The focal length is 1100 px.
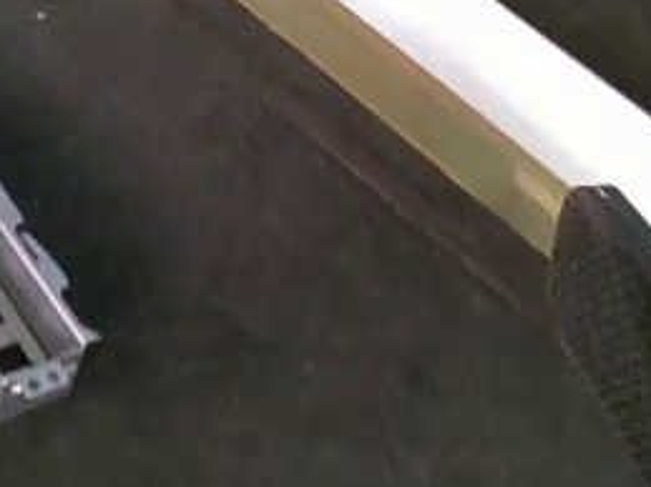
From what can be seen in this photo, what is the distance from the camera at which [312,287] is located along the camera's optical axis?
37.1 centimetres

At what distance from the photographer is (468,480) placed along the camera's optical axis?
13.76 inches

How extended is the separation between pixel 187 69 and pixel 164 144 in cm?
4.3

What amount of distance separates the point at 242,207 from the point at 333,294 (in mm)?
44

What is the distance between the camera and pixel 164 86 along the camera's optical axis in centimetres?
40.4

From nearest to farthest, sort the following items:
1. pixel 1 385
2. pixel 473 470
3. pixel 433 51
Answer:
pixel 1 385 < pixel 473 470 < pixel 433 51

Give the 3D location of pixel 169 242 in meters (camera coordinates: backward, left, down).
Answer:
(-0.358, 0.052, -0.001)

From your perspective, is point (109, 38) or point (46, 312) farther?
point (109, 38)

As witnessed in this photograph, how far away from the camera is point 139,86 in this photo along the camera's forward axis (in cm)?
39.9

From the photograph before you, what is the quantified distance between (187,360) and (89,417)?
3.9 cm

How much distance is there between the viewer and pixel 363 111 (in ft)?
1.395

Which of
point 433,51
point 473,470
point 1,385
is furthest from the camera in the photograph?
point 433,51

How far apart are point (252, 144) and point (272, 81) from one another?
0.034 metres

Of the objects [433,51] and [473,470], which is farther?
[433,51]

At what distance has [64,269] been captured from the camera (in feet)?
1.099

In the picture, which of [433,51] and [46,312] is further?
[433,51]

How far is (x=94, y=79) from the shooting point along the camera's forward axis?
0.393 m

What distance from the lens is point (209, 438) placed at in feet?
1.047

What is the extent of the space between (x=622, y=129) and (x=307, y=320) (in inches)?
10.23

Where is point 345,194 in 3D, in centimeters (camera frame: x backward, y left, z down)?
(-40.5, -0.6, -1.8)

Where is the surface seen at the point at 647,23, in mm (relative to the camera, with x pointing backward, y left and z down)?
(-1355, -372, -262)

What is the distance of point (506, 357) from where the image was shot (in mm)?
388

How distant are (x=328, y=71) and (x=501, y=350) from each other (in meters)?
0.127
